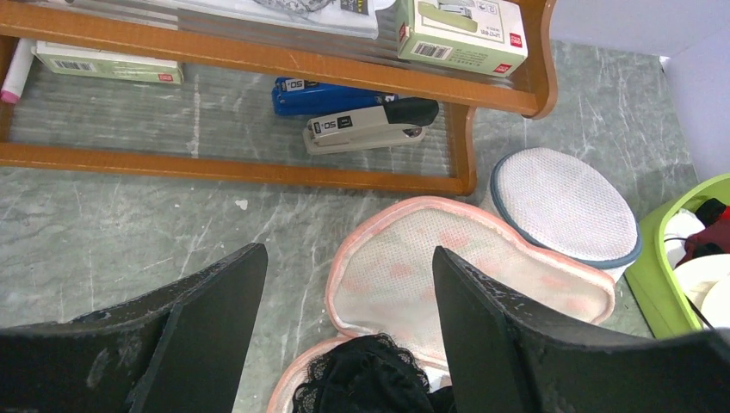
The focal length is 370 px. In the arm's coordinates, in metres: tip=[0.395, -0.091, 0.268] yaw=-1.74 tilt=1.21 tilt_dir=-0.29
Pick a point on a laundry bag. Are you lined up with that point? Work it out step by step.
Laundry bag: at (379, 294)
Going straight down, the gripper lands at: (280, 296)
Gap right in the image: about 0.091 m
Gap up in the image: about 0.002 m
Image right, in the arm's axes = (cos(yaw), sin(yaw)) = (cos(-1.74), sin(-1.74)) = (-0.168, -0.986)
Image up, in the arm's axes = (-sin(yaw), cos(yaw)) = (0.986, -0.168)
Move = gap right * image right + gap up * image up = 0.091 * (-0.168, -0.986) + 0.002 * (0.986, -0.168) = (-0.013, -0.090) m
Target = tip + move = (0.395, -0.091) + (-0.013, -0.090) = (0.382, -0.181) m
Distance to move = sqrt((-0.013)^2 + (-0.090)^2) = 0.091 m
Lined up (within 0.02 m)? 0.091 >= 0.02, so no
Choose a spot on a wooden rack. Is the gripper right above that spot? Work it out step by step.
Wooden rack: at (254, 52)
Going straight down, the gripper lands at: (280, 296)
Gap right in the image: about -0.049 m
Gap up in the image: about 0.160 m
Image right, in the arm's axes = (cos(yaw), sin(yaw)) = (cos(-1.74), sin(-1.74)) = (-0.168, -0.986)
Image up, in the arm's axes = (-sin(yaw), cos(yaw)) = (0.986, -0.168)
Move = gap right * image right + gap up * image up = -0.049 * (-0.168, -0.986) + 0.160 * (0.986, -0.168) = (0.166, 0.021) m
Target = tip + move = (0.395, -0.091) + (0.166, 0.021) = (0.561, -0.070) m
Distance to move = sqrt(0.166^2 + 0.021^2) = 0.167 m
Lined up (within 0.02 m)? 0.167 >= 0.02, so no
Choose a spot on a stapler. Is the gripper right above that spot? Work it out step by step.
Stapler: at (386, 125)
Going straight down, the gripper lands at: (280, 296)
Gap right in the image: about 0.092 m
Gap up in the image: about 0.180 m
Image right, in the arm's axes = (cos(yaw), sin(yaw)) = (cos(-1.74), sin(-1.74)) = (-0.168, -0.986)
Image up, in the arm's axes = (-sin(yaw), cos(yaw)) = (0.986, -0.168)
Move = gap right * image right + gap up * image up = 0.092 * (-0.168, -0.986) + 0.180 * (0.986, -0.168) = (0.162, -0.121) m
Target = tip + move = (0.395, -0.091) + (0.162, -0.121) = (0.557, -0.212) m
Distance to move = sqrt(0.162^2 + (-0.121)^2) = 0.202 m
Lined up (within 0.02 m)? 0.202 >= 0.02, so no
